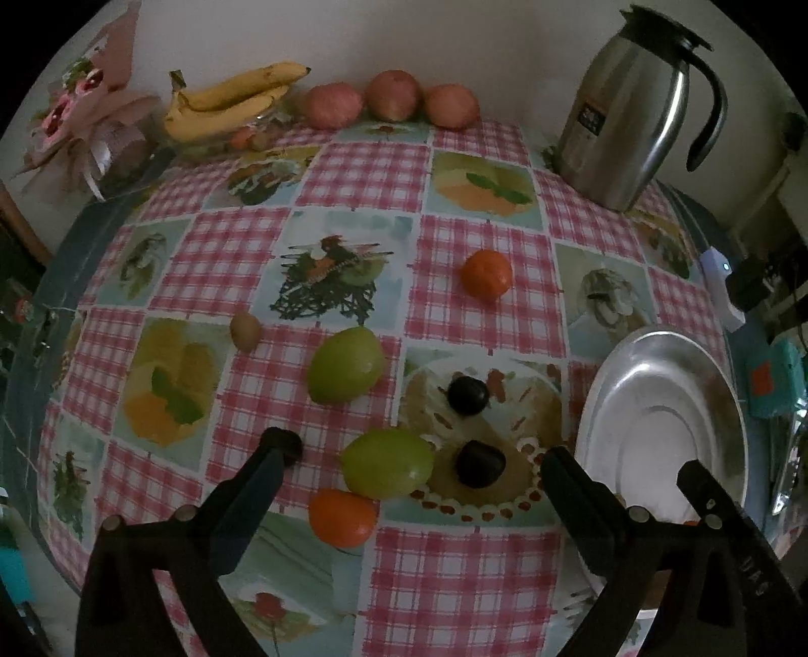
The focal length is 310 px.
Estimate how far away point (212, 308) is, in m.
0.22
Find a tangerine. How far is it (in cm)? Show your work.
Position in the image: (486, 277)
Edges: (469, 257), (504, 292)
Apparent size = √((504 − 469)² + (292 − 257)²) = 49 px
Actual size ≈ 3.5 cm
Depth = focal length × actual size ÷ apparent size = 310 × 3.5 ÷ 49 = 22.1 cm
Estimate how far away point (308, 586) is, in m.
0.15
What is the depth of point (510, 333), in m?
0.22
